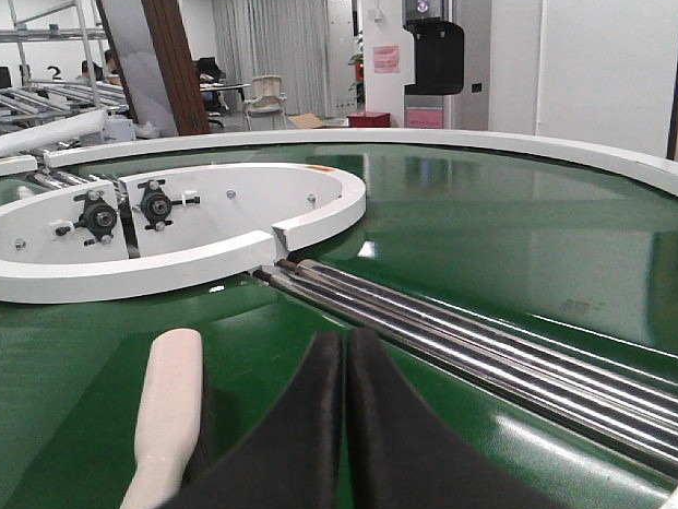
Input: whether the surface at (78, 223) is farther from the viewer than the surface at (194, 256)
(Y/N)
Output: Y
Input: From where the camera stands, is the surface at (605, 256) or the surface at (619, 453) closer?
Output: The surface at (619, 453).
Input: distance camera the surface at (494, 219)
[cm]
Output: About 83.8cm.
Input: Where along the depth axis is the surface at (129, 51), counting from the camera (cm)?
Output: Looks like 219.9cm.
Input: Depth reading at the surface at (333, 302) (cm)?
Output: The depth is 59.0cm.
